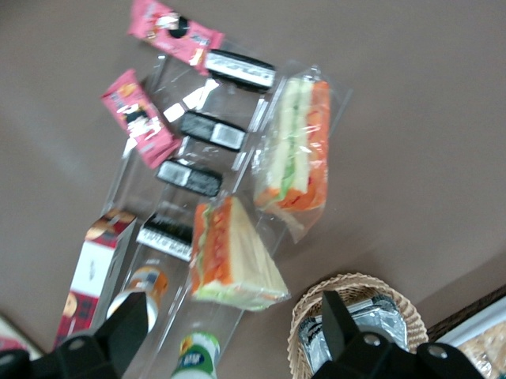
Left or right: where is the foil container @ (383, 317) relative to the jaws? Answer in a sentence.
From the hand's current position, the foil container @ (383, 317) is to the right.
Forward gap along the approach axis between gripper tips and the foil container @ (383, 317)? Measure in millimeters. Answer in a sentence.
In the gripper's forward direction, the gap from the tips to the foil container @ (383, 317) measures 285 mm.
